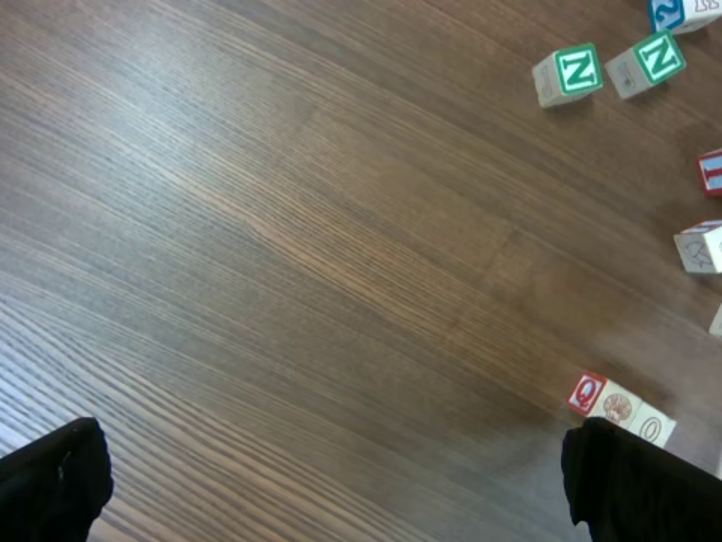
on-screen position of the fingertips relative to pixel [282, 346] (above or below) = below
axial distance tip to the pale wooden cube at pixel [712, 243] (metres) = 0.24
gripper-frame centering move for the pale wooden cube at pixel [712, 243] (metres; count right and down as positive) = [0.25, 0.06]
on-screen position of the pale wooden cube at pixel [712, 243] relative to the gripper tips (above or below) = above
